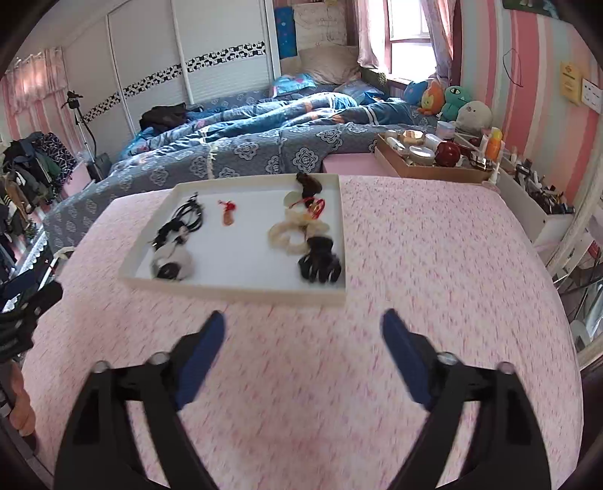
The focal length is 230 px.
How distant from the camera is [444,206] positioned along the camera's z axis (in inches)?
14.18

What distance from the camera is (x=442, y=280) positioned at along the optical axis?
26.2 centimetres

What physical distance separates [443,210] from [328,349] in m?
0.31

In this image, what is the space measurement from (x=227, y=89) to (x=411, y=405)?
2.81 m

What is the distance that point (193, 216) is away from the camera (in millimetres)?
390

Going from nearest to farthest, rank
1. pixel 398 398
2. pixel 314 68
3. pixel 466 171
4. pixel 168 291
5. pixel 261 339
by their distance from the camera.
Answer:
pixel 398 398
pixel 261 339
pixel 168 291
pixel 466 171
pixel 314 68

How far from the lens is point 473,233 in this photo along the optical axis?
0.32 metres

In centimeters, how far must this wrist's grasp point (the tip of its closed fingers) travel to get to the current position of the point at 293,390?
12.0

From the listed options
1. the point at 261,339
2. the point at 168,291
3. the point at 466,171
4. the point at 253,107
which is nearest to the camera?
the point at 261,339

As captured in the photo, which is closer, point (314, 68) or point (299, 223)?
point (299, 223)

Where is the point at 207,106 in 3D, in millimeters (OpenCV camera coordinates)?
(-1002, -1489, 1968)

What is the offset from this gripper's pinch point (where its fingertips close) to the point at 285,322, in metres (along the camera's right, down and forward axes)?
(-0.020, 0.046, 0.118)

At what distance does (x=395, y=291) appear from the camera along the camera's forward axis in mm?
261

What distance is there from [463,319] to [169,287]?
1.209ft

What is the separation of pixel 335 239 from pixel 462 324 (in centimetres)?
20.5

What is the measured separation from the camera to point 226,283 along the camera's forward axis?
28.8 centimetres

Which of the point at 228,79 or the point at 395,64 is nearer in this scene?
the point at 395,64

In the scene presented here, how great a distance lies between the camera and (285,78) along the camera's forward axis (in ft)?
6.09

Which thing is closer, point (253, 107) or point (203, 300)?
point (203, 300)

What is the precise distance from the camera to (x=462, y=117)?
2.296 feet

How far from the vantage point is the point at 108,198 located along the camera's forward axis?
71.7 centimetres

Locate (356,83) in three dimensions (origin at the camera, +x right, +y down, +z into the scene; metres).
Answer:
(0.506, -1.536, 1.732)

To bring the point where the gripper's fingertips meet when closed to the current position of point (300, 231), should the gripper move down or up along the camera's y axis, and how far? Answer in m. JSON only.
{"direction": "up", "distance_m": 0.060}

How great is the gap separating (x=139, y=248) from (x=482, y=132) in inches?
44.46

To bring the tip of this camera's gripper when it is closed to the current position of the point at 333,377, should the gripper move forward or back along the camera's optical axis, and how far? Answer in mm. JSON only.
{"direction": "forward", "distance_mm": 71}

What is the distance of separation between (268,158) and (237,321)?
603 millimetres

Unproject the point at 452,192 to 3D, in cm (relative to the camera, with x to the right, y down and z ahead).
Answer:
(30.4, -11.2, 39.0)
